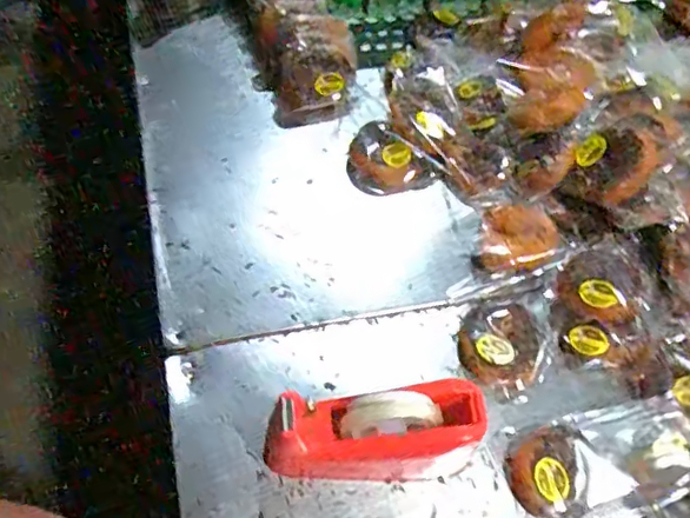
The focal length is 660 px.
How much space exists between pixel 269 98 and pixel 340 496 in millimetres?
554

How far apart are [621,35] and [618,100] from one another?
26.6 cm

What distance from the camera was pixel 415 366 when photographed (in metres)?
0.73

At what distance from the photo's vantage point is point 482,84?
0.93 m

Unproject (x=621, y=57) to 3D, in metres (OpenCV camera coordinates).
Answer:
(0.440, -0.322, 1.045)

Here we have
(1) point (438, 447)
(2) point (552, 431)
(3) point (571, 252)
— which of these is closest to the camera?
(1) point (438, 447)

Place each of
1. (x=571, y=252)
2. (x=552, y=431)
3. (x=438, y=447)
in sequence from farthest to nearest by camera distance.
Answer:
1. (x=571, y=252)
2. (x=552, y=431)
3. (x=438, y=447)

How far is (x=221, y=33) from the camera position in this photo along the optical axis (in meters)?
0.96

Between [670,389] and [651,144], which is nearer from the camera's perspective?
[670,389]

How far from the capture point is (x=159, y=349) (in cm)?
72.5

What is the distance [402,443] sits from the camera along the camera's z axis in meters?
0.62

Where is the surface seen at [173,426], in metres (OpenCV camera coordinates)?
(-0.178, 0.174, 0.682)

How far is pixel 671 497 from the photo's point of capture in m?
0.66

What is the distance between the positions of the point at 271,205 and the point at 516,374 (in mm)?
364

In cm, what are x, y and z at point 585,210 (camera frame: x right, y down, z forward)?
(29.5, -6.0, 80.4)

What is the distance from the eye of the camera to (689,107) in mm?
816

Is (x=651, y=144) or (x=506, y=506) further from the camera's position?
(x=651, y=144)

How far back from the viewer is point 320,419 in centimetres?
62.7

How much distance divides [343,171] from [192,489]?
1.415 feet

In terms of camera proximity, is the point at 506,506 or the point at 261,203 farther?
the point at 261,203

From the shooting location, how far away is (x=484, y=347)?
0.72 metres

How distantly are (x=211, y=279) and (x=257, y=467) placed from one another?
0.23 metres

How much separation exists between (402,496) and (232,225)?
0.38 metres
